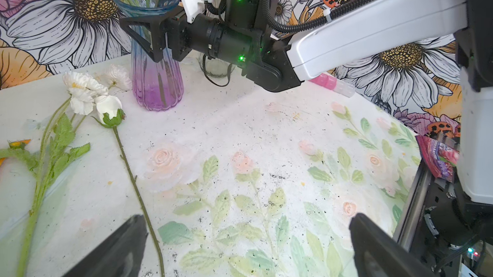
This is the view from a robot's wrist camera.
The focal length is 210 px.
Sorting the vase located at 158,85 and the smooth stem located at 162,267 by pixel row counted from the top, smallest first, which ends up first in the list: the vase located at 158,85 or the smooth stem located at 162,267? the vase
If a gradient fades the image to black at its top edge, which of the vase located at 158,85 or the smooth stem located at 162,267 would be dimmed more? the vase
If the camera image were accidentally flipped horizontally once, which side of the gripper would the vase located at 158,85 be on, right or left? right
